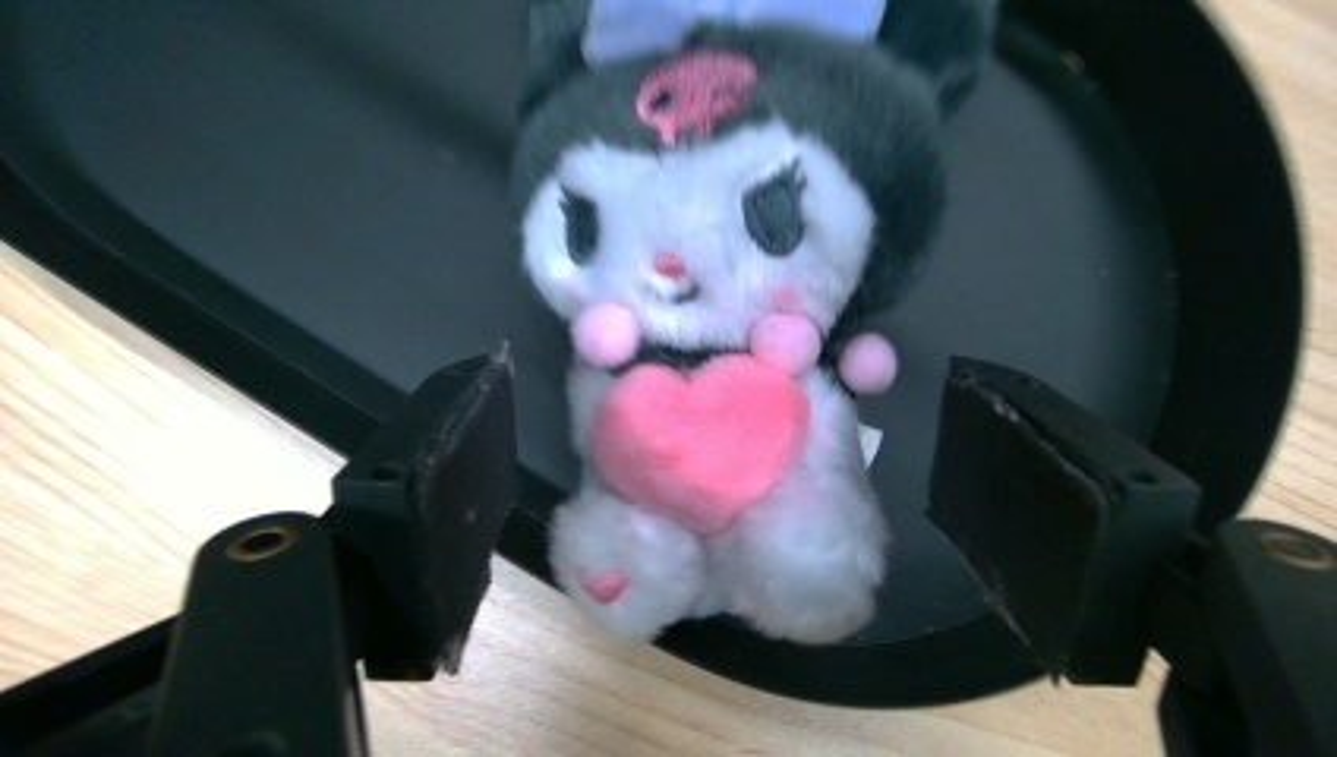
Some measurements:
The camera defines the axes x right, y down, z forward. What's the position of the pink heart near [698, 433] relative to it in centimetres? (0.5, 0.7, 9.6)
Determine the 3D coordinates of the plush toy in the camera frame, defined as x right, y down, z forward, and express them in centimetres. (0.9, -3.0, 10.0)
